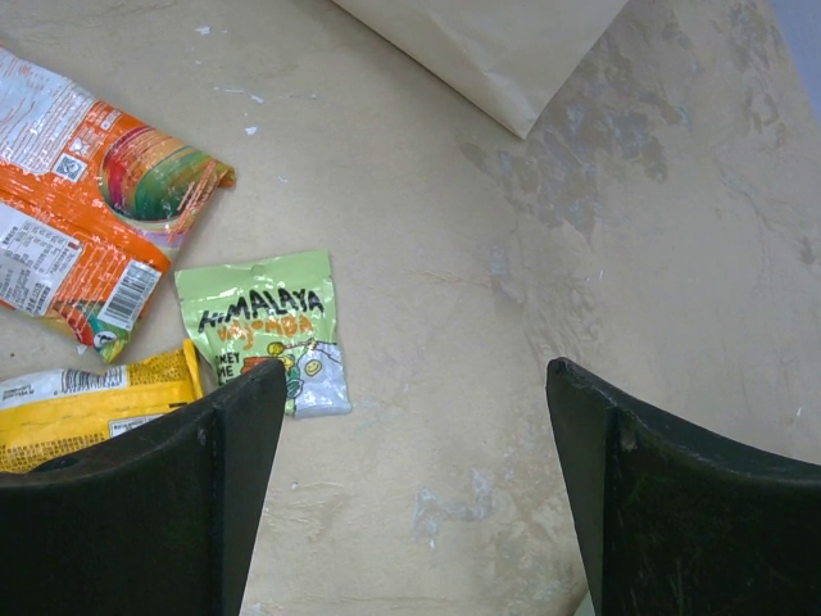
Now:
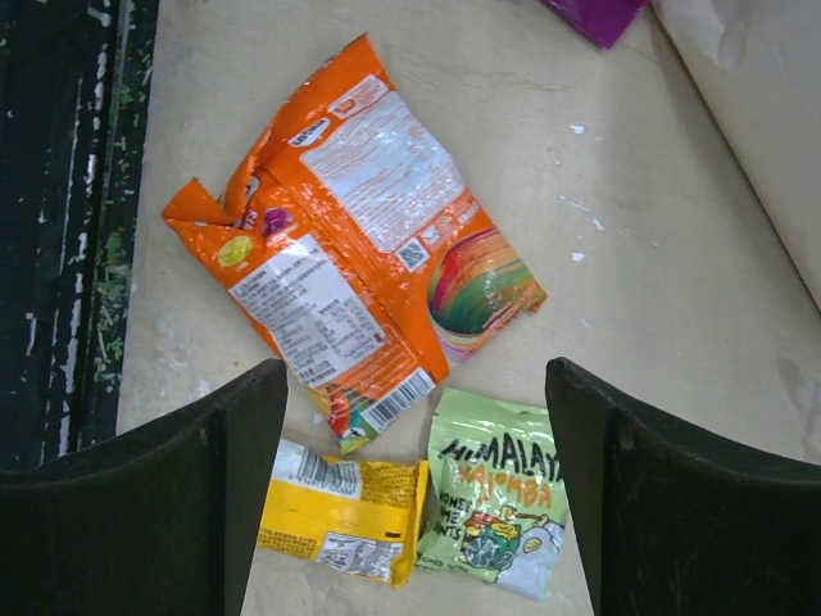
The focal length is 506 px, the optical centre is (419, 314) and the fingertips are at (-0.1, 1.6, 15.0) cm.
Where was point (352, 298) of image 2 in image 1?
[29, 221]
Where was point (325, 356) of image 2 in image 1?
[33, 279]
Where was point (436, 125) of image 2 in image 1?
[68, 68]
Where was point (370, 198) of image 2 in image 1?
[4, 134]
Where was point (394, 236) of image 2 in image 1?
[44, 158]
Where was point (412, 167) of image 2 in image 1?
[34, 98]
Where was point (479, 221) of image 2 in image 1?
[125, 123]
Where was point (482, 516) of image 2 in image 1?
[253, 359]
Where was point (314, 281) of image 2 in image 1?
out of view
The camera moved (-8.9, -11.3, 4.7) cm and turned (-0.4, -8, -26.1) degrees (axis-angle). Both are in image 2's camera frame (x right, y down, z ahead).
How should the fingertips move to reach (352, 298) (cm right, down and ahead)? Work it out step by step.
In image 1: (29, 221)
Lens distortion: small
Corrected for the turn = (29, 221) rotated by (0.4, 8, 26.1) degrees = (201, 91)
Parallax in y = 91 - 298 = -207 px
Pixels from centre = 91 - 314 = -223 px
Depth = (focal length · move down - pixels from centre · move ahead) / parallax = (506 · (-11.3) - (-223) · 4.7) / (-207) = (-5717.8 - (-1048.1)) / (-207) = -4669.7 / (-207) = 22.6 cm
Right of the camera = (x - centre x) · depth / focal length = (352 - 419) · 22.6 / 506 = -3.0 cm
Down from the camera = (y - centre y) · depth / focal length = (298 - 314) · 22.6 / 506 = -0.7 cm
From the fingertips = (right, down, depth) - fingertips = (-3.0, -0.7, 22.6) - (-0.1, 1.6, 15.0) = (-2.9, -2.3, 7.6) cm
Between the fingers? no
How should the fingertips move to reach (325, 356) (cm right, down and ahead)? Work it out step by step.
In image 1: (33, 279)
Lens distortion: small
Corrected for the turn = (33, 279) rotated by (0.4, 8, 26.1) degrees = (181, 141)
Parallax in y = 141 - 356 = -215 px
Pixels from centre = 141 - 314 = -173 px
Depth = (focal length · move down - pixels from centre · move ahead) / parallax = (506 · (-11.3) - (-173) · 4.7) / (-215) = (-5717.8 - (-813.1)) / (-215) = -4904.7 / (-215) = 22.8 cm
Right of the camera = (x - centre x) · depth / focal length = (325 - 419) · 22.8 / 506 = -4.2 cm
Down from the camera = (y - centre y) · depth / focal length = (356 - 314) · 22.8 / 506 = 1.9 cm
From the fingertips = (right, down, depth) - fingertips = (-4.2, 1.9, 22.8) - (-0.1, 1.6, 15.0) = (-4.1, 0.3, 7.8) cm
Between the fingers? no
